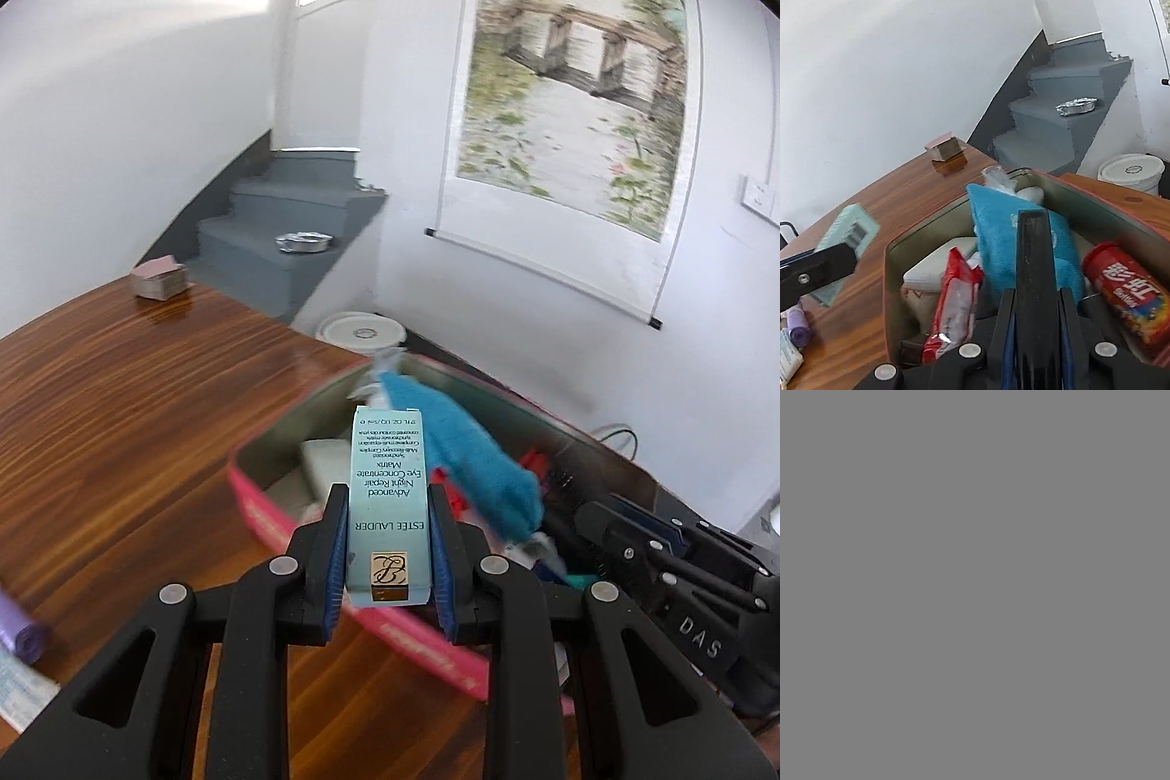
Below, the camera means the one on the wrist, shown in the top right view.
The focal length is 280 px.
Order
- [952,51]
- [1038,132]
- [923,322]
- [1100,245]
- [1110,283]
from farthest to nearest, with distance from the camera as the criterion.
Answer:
1. [952,51]
2. [1038,132]
3. [923,322]
4. [1100,245]
5. [1110,283]

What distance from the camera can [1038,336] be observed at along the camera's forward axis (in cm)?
8.6

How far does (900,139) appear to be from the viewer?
1935 mm

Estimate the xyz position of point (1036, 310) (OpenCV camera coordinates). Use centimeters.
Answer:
(2.1, 4.2, 9.4)

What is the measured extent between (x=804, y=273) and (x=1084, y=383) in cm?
13.4

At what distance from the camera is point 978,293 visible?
0.17m

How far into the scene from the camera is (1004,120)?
2035 millimetres

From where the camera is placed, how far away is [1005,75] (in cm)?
191.2

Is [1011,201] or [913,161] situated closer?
[1011,201]

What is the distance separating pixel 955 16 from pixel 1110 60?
3.668 ft

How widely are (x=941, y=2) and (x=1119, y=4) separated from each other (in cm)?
122.3

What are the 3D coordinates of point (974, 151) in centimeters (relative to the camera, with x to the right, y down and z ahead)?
(-0.3, -10.2, 65.4)

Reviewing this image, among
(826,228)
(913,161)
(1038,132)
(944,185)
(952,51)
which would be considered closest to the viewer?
(944,185)

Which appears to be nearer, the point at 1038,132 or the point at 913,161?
the point at 913,161

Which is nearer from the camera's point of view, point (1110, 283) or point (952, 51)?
point (1110, 283)

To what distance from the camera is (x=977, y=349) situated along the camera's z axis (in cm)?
7.6

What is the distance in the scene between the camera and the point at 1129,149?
126.8 centimetres

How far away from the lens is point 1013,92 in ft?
6.47

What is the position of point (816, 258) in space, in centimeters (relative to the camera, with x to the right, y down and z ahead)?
(-8.8, 3.0, 13.2)

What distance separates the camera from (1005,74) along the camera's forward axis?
1.92 metres

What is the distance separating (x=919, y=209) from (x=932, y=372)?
43.3 centimetres

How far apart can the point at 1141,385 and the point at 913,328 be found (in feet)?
0.65

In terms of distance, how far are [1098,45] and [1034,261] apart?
63.99 inches
